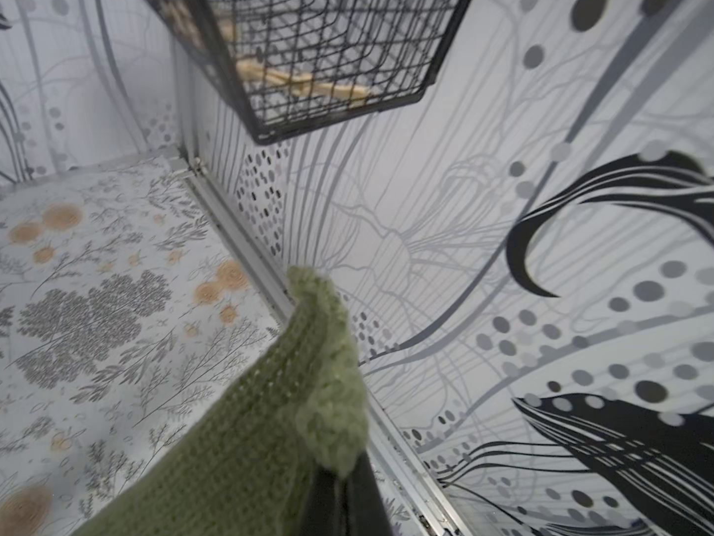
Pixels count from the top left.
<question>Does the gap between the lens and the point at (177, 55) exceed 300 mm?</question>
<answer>Yep.</answer>
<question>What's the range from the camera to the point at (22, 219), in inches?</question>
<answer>15.2 in.</answer>
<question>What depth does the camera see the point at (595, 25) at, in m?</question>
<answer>0.169 m.</answer>
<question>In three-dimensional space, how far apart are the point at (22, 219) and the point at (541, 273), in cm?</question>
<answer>55.8 cm.</answer>
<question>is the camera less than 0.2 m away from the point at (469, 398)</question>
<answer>Nope.</answer>
